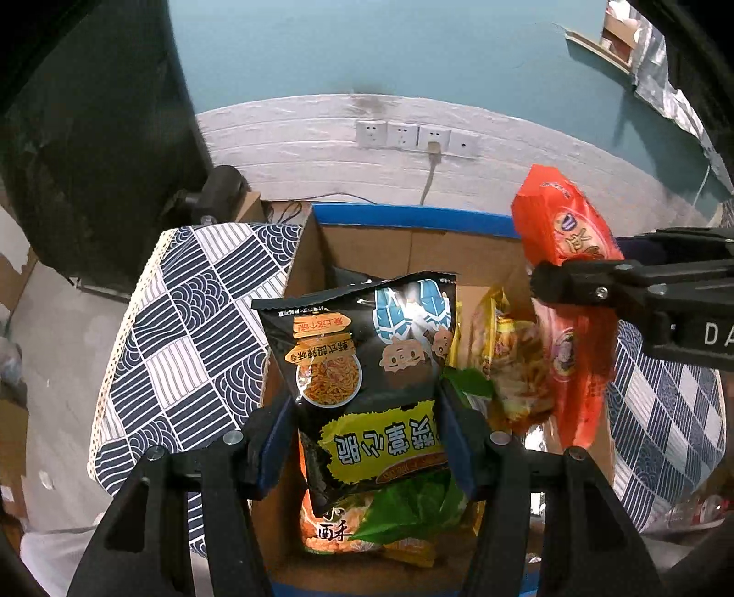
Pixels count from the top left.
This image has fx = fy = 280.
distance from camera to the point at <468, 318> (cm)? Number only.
30.0

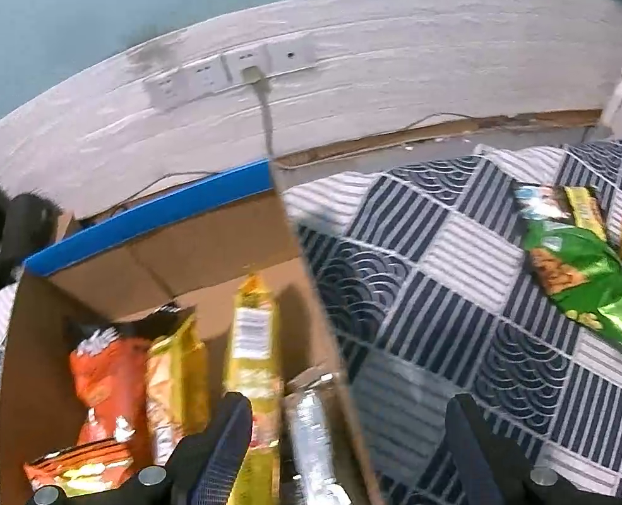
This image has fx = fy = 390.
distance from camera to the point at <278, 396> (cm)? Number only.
21.5

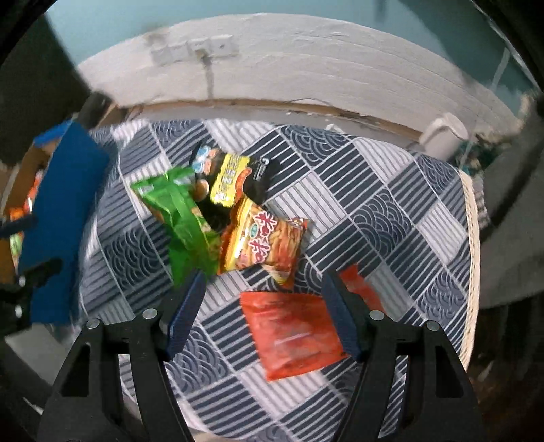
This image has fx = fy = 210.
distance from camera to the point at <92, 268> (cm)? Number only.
21.4

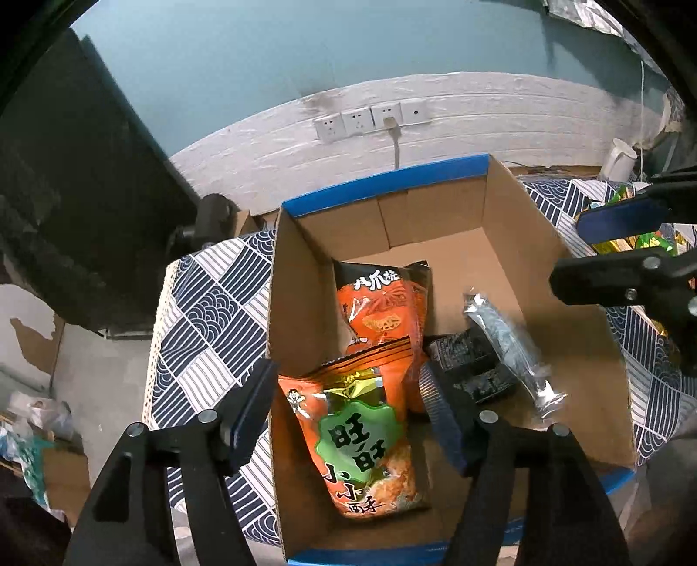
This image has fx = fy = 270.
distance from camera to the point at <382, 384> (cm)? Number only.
15.5

